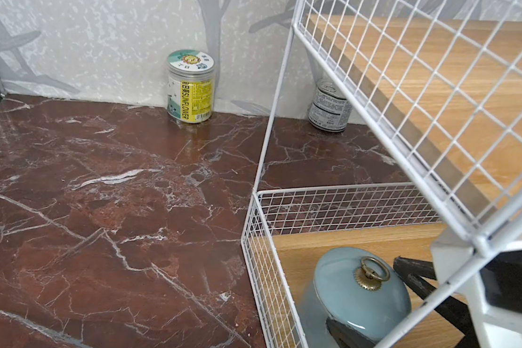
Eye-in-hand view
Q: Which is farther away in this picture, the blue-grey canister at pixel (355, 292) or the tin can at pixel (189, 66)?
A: The tin can
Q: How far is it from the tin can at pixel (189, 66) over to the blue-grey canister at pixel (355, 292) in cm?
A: 40.8 cm
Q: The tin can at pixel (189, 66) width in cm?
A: 7.8 cm
